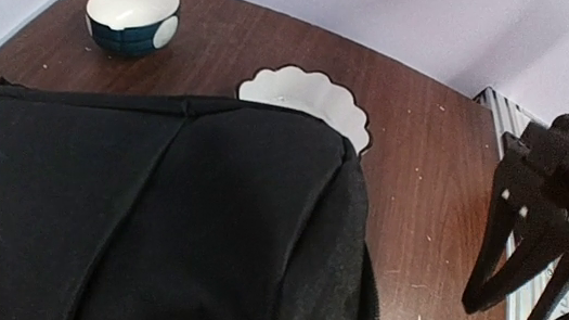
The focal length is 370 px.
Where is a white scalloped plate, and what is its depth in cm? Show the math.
Position in the image: (293, 88)
Edge pixels: (256, 74), (367, 125)
Size in pixels = sqrt((367 - 256)**2 + (125 - 74)**2) = 122 px
Real size ~ 12.6 cm
Depth = focal length * real size / size in pixels = 370 * 12.6 / 122 = 38.2 cm
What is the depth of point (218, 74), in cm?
41.5
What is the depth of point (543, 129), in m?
0.13
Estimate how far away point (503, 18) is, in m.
0.44
